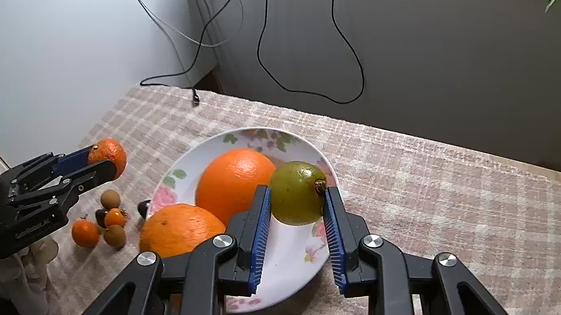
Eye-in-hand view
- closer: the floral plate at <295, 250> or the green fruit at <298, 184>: green fruit
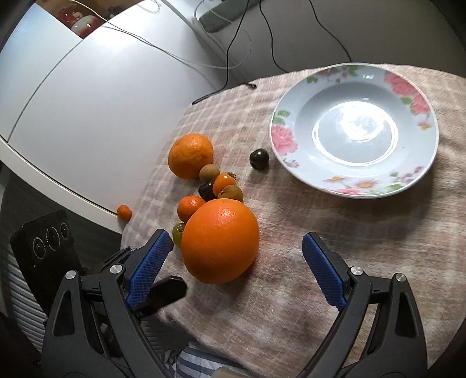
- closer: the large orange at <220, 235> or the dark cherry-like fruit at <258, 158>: large orange
